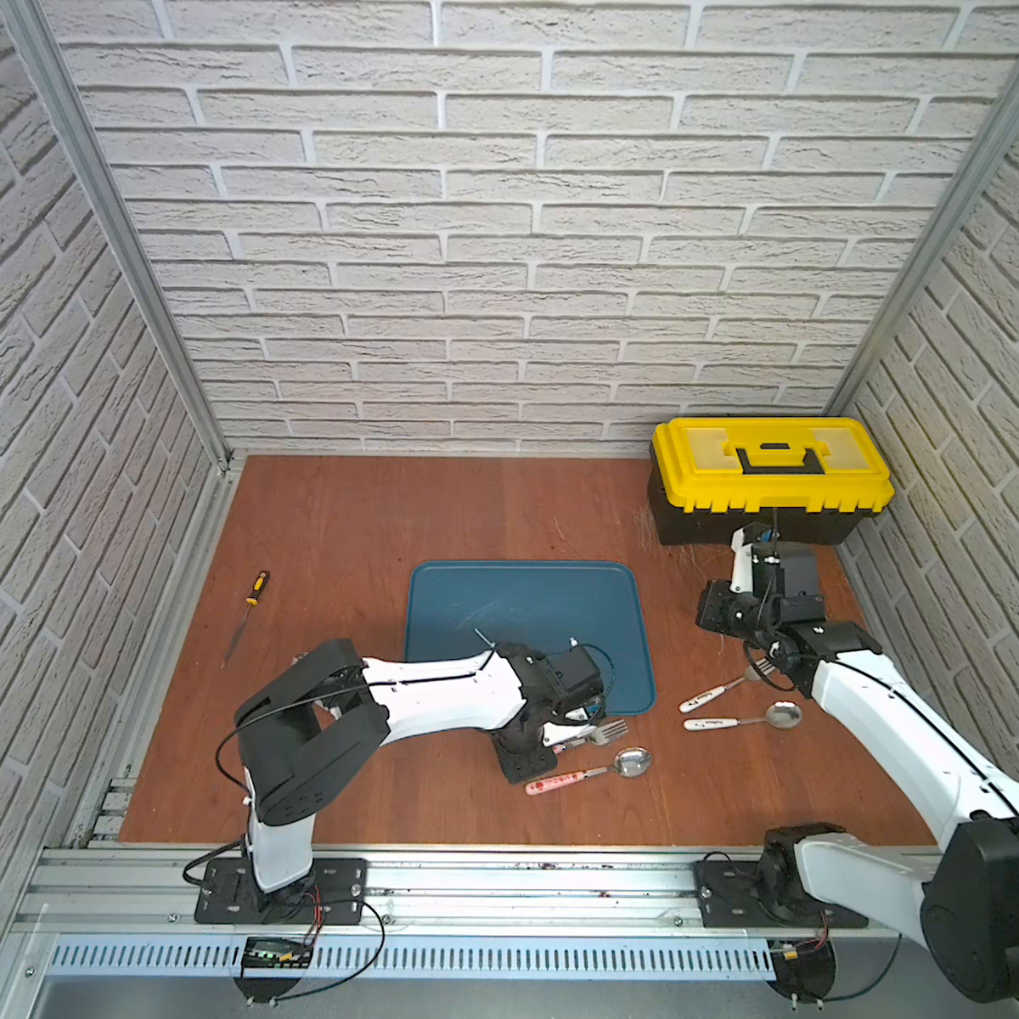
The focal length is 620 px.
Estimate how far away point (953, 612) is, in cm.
88.7
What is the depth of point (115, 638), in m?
0.93
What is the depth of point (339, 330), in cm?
105.1
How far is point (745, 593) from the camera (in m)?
0.78
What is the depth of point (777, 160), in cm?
84.2
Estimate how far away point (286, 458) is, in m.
1.23
